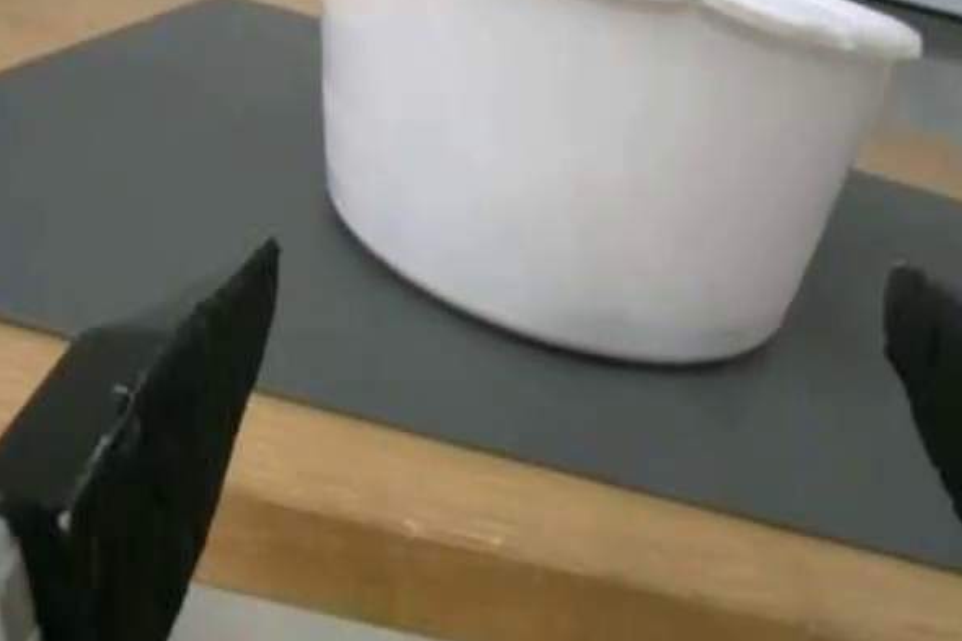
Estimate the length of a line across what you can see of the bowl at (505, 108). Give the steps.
Physical span ~ 17.6 cm
Endpoints: (322, 49), (830, 213)
Apparent span = sqrt((830 - 322)**2 + (213 - 49)**2) = 534 px
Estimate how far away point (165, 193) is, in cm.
29.4
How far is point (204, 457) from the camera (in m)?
0.106
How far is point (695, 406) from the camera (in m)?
0.261
